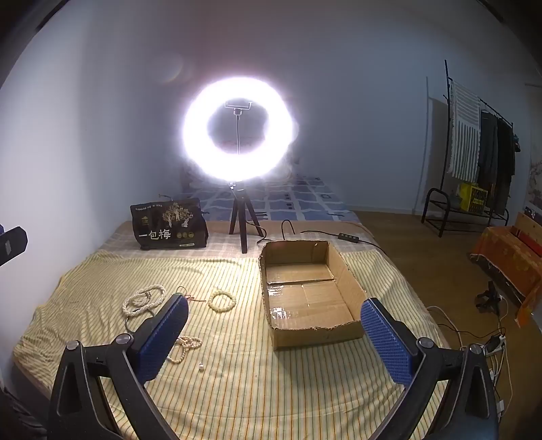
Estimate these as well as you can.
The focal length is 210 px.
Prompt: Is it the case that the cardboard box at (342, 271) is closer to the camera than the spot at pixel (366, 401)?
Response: No

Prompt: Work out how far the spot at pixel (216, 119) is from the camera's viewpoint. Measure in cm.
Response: The spot at pixel (216, 119) sits about 48.5 centimeters away.

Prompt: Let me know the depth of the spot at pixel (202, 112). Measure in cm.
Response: That's 44.7 centimeters.

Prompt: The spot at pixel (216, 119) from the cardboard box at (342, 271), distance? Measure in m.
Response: ~0.494 meters

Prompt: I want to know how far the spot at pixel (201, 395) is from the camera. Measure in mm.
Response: The camera is 220 millimeters from the spot at pixel (201, 395).

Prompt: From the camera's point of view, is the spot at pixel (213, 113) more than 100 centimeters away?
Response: No

